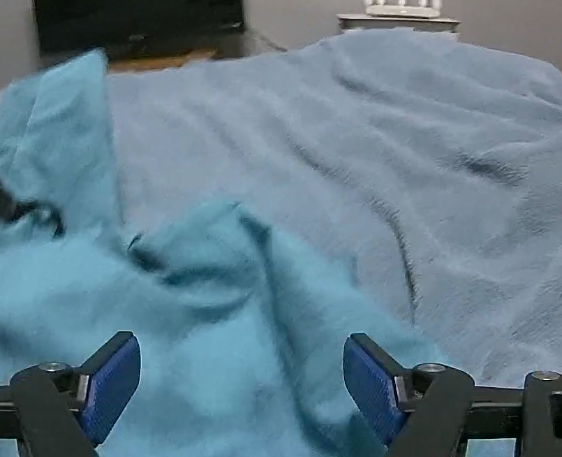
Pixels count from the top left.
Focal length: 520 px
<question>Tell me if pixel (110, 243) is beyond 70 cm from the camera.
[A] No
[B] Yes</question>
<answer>[A]</answer>
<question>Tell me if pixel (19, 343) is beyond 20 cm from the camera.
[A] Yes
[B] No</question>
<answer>[A]</answer>
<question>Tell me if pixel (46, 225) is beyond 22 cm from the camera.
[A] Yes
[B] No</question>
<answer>[A]</answer>
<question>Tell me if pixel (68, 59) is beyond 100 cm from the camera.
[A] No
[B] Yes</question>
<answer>[B]</answer>
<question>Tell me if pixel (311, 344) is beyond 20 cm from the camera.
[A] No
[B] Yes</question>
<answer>[B]</answer>
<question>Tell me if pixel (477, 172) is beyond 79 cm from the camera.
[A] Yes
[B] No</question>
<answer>[B]</answer>
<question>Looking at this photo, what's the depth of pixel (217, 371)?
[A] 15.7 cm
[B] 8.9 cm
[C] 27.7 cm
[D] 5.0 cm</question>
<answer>[C]</answer>
